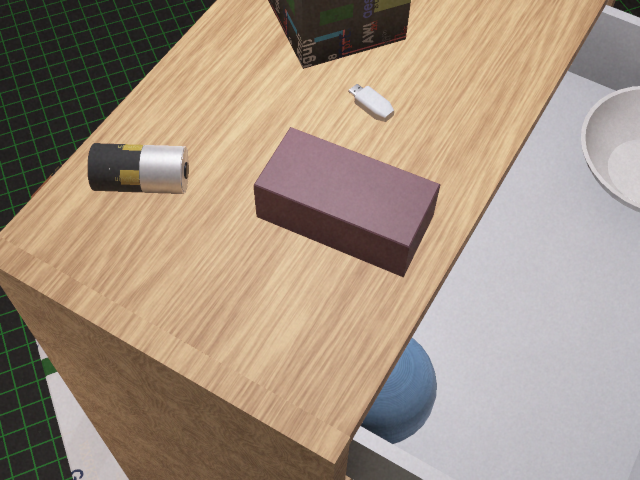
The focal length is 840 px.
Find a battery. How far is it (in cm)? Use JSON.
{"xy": [138, 168], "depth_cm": 44.6}
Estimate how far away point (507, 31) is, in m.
0.53
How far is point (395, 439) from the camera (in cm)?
45.6
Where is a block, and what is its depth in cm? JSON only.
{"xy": [346, 200], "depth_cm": 42.7}
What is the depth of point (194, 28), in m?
0.53
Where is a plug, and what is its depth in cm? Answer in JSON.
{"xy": [372, 103], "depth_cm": 49.0}
